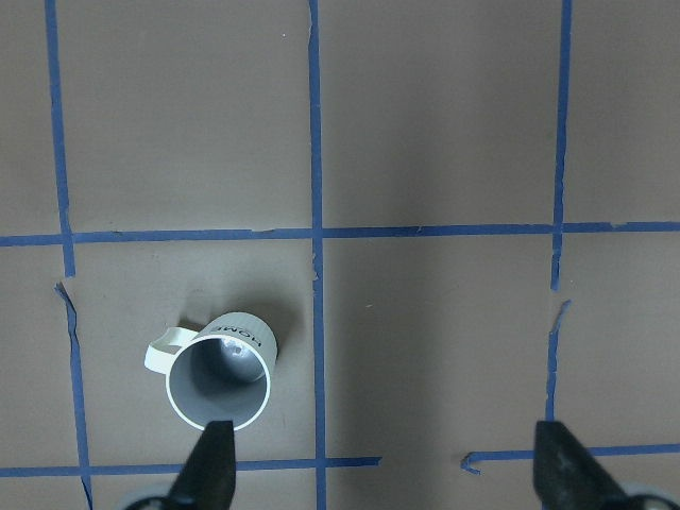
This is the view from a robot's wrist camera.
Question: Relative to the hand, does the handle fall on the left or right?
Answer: That's left.

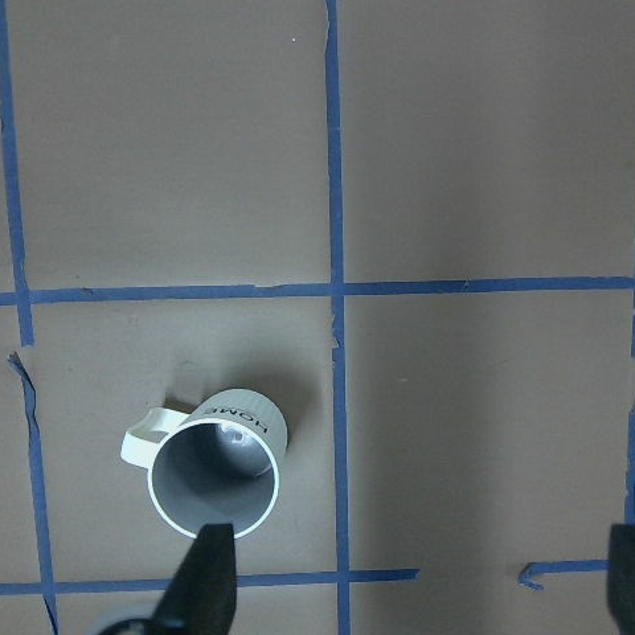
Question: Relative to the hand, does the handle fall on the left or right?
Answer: That's left.

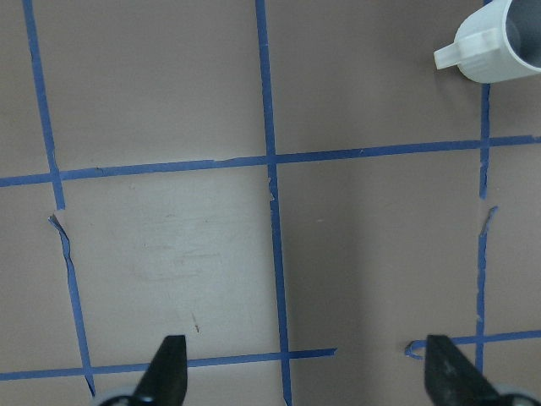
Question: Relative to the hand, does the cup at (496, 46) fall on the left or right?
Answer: That's right.

